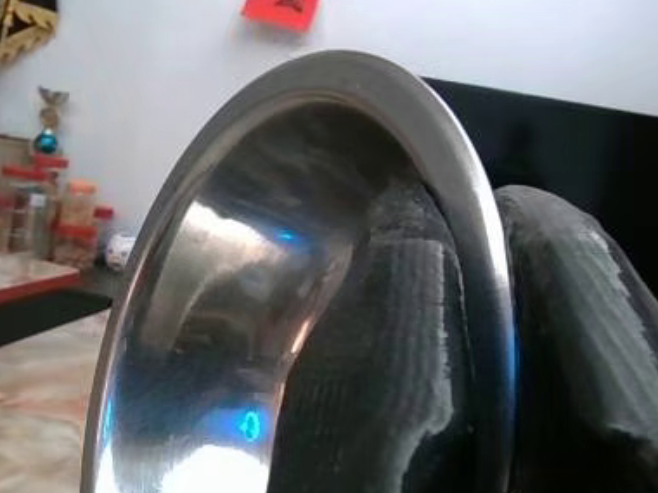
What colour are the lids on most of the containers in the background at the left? Red or orange
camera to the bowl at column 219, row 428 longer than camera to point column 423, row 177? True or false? True.
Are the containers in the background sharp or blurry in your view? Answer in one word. Blurry
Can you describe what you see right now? A shiny metal dish with a rim is held up close by dark ribbed gripper fingers, with lidded containers and a small trophy-like ornament against a pale wall behind.
